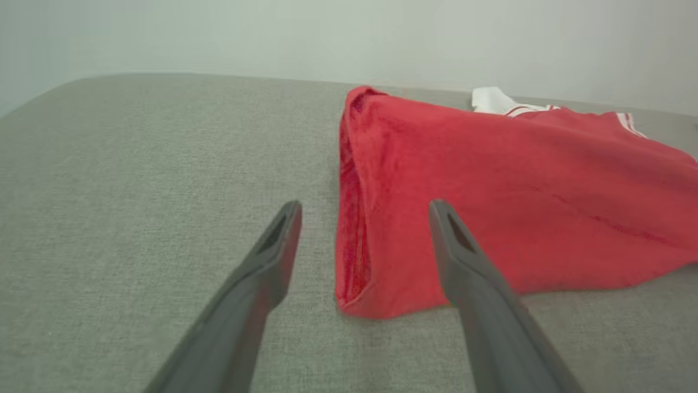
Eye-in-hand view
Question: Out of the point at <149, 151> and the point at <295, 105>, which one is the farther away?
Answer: The point at <295, 105>

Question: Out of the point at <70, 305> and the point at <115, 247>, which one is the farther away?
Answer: The point at <115, 247>

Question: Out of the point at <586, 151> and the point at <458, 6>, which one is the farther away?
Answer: The point at <458, 6>

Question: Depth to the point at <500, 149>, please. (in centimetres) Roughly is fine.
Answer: Approx. 19cm

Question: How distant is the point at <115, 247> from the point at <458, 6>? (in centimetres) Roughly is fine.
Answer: Approx. 60cm

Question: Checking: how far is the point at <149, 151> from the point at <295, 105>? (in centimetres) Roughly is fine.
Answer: Approx. 15cm

